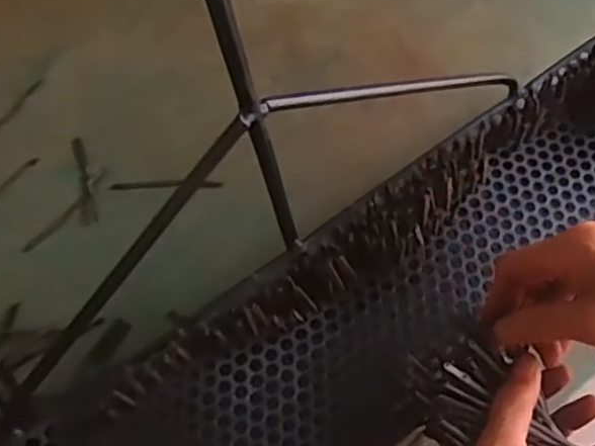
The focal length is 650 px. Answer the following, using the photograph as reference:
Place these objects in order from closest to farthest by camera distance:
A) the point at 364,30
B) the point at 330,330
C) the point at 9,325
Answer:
the point at 330,330
the point at 9,325
the point at 364,30

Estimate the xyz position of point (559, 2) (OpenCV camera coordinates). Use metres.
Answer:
(0.265, -0.222, 0.635)

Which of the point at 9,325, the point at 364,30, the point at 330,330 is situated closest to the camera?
the point at 330,330

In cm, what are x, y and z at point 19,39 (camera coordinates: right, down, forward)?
(-27.2, -18.2, 70.2)

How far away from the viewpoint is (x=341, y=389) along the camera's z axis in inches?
16.33

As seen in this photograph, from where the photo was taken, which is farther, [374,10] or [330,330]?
[374,10]

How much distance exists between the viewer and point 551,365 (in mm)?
357

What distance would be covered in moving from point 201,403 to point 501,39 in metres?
0.452

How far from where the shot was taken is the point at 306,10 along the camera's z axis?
681 mm

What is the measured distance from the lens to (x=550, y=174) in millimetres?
464

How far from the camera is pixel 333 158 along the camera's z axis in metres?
0.591

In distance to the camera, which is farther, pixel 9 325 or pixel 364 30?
pixel 364 30

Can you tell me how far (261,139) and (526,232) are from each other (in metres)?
0.206

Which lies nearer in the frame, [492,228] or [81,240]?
[492,228]

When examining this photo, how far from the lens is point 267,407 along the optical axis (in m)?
0.415

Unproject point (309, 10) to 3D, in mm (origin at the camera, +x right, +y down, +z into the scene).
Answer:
(16, -217, 679)

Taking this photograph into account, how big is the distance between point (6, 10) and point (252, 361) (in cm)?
49.8

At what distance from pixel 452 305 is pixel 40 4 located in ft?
1.763

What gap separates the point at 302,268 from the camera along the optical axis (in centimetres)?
41.9

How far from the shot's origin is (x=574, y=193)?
17.94 inches

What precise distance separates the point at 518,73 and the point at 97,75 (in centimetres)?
40.4

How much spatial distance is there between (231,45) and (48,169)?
385 mm

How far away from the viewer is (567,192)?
457mm
